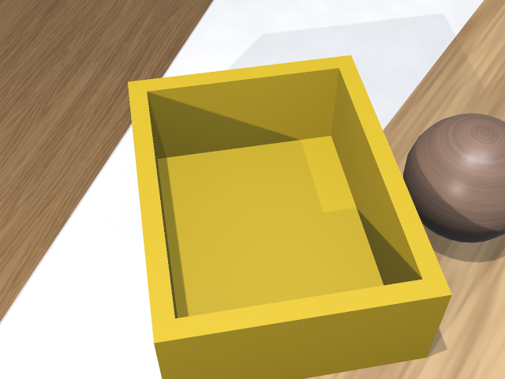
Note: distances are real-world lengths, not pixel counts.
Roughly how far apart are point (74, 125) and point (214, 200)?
129.6 cm

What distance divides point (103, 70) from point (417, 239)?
150.9 centimetres

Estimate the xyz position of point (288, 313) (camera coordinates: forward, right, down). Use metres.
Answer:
(0.237, 0.012, 0.042)

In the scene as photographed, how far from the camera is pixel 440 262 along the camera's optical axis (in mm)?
306

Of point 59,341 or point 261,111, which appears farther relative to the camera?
point 261,111

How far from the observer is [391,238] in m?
0.275

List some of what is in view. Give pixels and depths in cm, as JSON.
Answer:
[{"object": "ball", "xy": [460, 178], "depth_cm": 27.6}]

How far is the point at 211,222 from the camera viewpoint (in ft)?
1.039

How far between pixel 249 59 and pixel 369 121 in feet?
0.394

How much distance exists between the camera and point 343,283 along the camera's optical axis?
296 millimetres

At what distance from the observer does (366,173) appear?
0.297 m

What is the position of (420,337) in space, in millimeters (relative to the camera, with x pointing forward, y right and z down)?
(263, 63, 55)

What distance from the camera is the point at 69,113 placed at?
1583mm

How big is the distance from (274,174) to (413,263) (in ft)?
0.329

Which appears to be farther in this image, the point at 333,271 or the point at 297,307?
the point at 333,271

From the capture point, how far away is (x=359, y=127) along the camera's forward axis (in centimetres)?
29.8

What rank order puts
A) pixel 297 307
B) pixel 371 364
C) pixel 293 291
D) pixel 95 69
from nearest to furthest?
pixel 297 307 → pixel 371 364 → pixel 293 291 → pixel 95 69

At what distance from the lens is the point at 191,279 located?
0.297m
